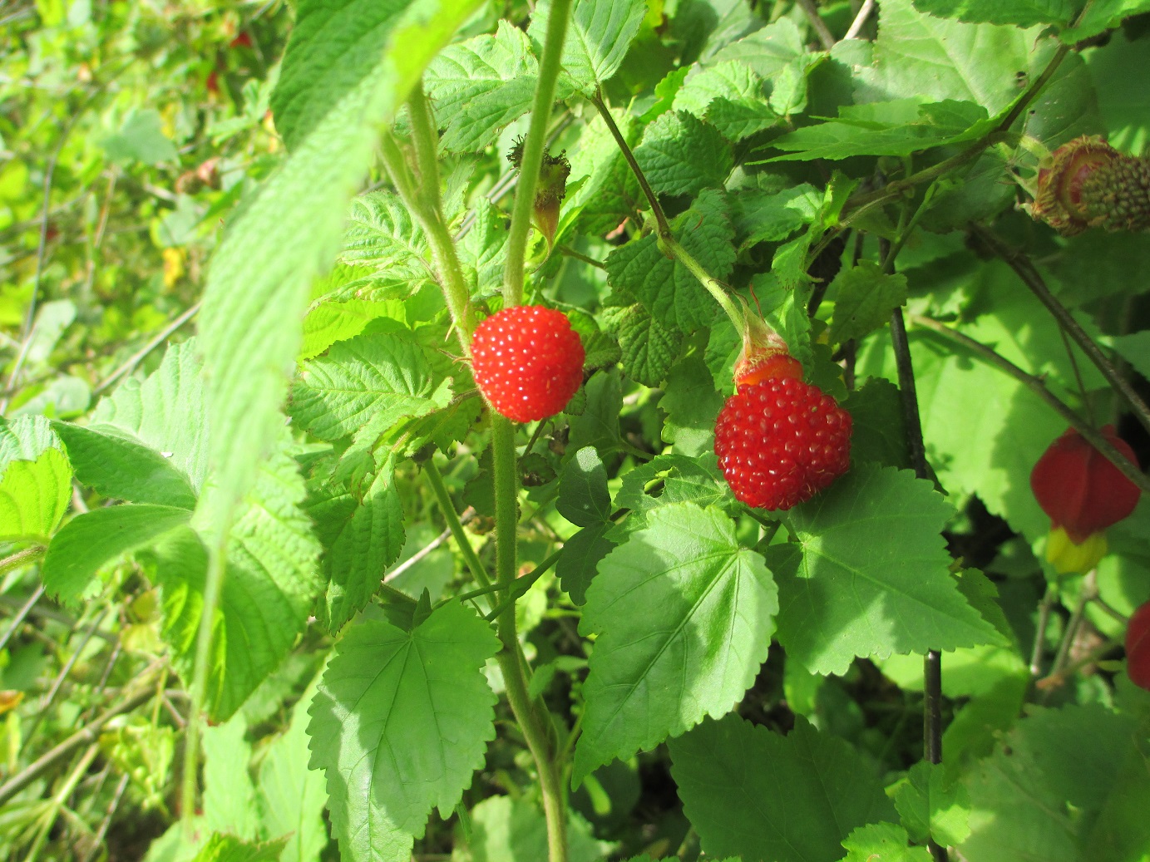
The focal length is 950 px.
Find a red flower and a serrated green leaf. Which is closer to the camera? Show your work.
Red flower: pixel (1081, 497), depth ≈ 17.6 cm
Serrated green leaf: pixel (670, 632), depth ≈ 12.7 cm
Compare the depths: 12.7 < 17.6
Closer: serrated green leaf
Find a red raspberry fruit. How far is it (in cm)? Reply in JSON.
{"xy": [781, 443], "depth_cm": 12.3}
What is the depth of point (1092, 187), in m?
0.14
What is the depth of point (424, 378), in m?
0.14
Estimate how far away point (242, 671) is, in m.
0.11
